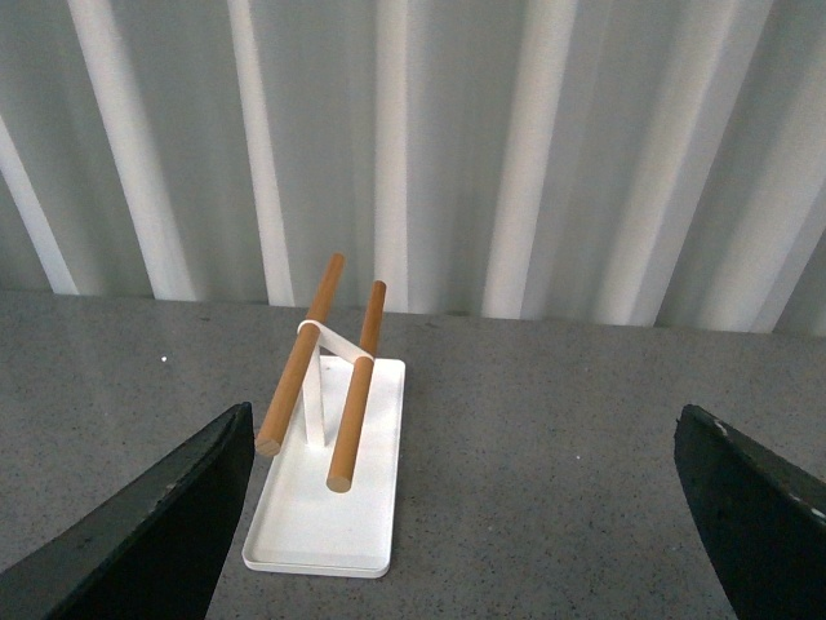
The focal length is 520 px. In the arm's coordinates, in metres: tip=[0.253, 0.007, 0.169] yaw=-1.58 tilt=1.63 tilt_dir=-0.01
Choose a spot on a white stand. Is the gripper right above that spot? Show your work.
White stand: pixel (318, 388)
Going straight down, the gripper lands: below the image
Offset right in the image: about -0.081 m
Offset up in the image: about 0.279 m
Image right, in the arm's axes = (cos(yaw), sin(yaw)) = (cos(-1.58), sin(-1.58)) = (-0.009, -1.000)
Image up, in the arm's axes = (-sin(yaw), cos(yaw)) = (1.000, -0.009)
Move = offset right * image right + offset up * image up = -0.081 * (-0.009, -1.000) + 0.279 * (1.000, -0.009) = (0.280, 0.078) m
Goal = tip + move = (0.253, 0.007) + (0.280, 0.078) = (0.533, 0.085) m
Length of the move = sqrt(0.280^2 + 0.078^2) = 0.291 m
Lined up (within 0.02 m)? 0.291 >= 0.02, so no
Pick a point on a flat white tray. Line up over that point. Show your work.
Flat white tray: pixel (323, 536)
Going straight down, the gripper lands: below the image
Offset right in the image: about -0.069 m
Offset up in the image: about 0.196 m
Image right, in the arm's axes = (cos(yaw), sin(yaw)) = (cos(-1.58), sin(-1.58)) = (-0.009, -1.000)
Image up, in the arm's axes = (-sin(yaw), cos(yaw)) = (1.000, -0.009)
Move = offset right * image right + offset up * image up = -0.069 * (-0.009, -1.000) + 0.196 * (1.000, -0.009) = (0.197, 0.067) m
Goal = tip + move = (0.253, 0.007) + (0.197, 0.067) = (0.450, 0.074) m
Length of the move = sqrt(0.197^2 + 0.067^2) = 0.208 m
Lined up before the move (within 0.02 m)? 0.208 >= 0.02, so no
